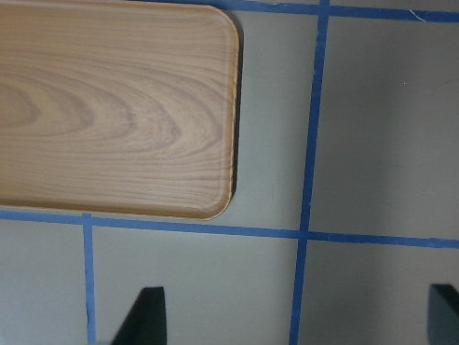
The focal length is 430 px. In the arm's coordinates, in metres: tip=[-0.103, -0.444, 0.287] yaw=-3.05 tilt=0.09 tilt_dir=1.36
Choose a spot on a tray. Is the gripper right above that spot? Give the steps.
Tray: at (97, 103)
Where the gripper would land: (281, 139)
Offset right in the image ≈ -0.192 m
Offset up in the image ≈ 0.043 m
Image right, in the arm's axes = (cos(yaw), sin(yaw)) = (cos(-3.05), sin(-3.05)) = (-0.996, -0.091)
Image up, in the arm's axes = (-sin(yaw), cos(yaw)) = (0.091, -0.996)
Move = offset right × image right + offset up × image up = -0.192 × (-0.996, -0.091) + 0.043 × (0.091, -0.996) = (0.195, -0.025) m
Target = tip + move = (-0.103, -0.444) + (0.195, -0.025) = (0.092, -0.469) m
Length of the move = √(0.195² + (-0.025)²) = 0.197 m
Lined up (within 0.02 m)? 0.197 ≥ 0.02, so no
